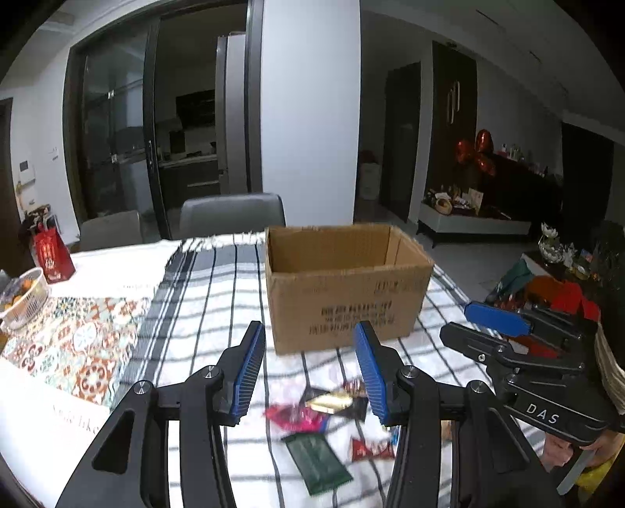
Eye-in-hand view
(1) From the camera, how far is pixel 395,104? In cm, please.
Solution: 258.4
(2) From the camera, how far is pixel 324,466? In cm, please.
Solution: 20.2
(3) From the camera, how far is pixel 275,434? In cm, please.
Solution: 24.1
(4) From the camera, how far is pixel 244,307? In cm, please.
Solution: 45.0
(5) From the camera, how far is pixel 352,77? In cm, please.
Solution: 109.3
